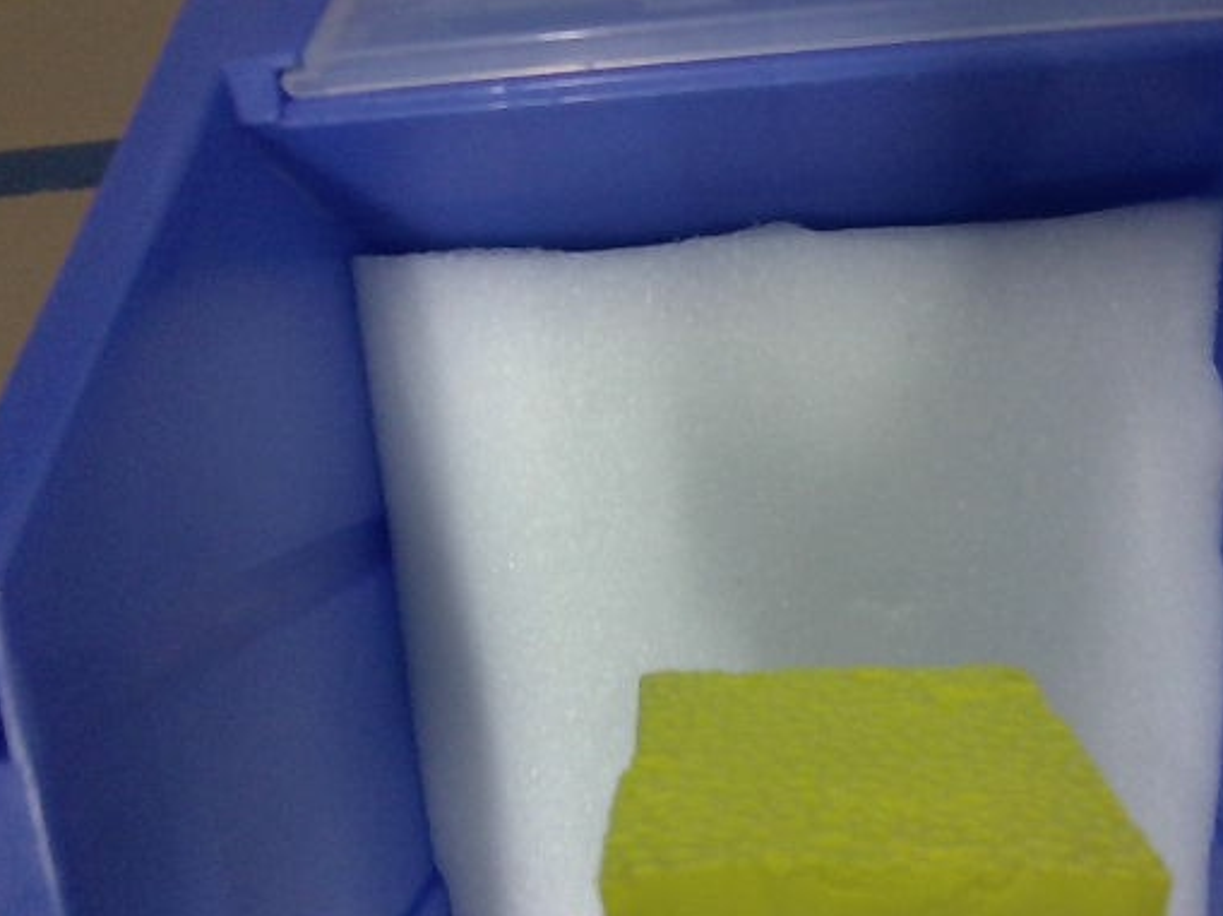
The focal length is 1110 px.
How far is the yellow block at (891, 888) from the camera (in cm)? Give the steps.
True size ~ 5.8 cm
Edges: (604, 888), (1168, 888)
Size in the image = 1168 - 604 = 564 px
Depth = focal length * true size / size in the image = 1110 * 5.8 / 564 = 11.4 cm
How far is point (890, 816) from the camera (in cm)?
12.2
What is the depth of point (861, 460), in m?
0.225
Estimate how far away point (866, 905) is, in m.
0.114
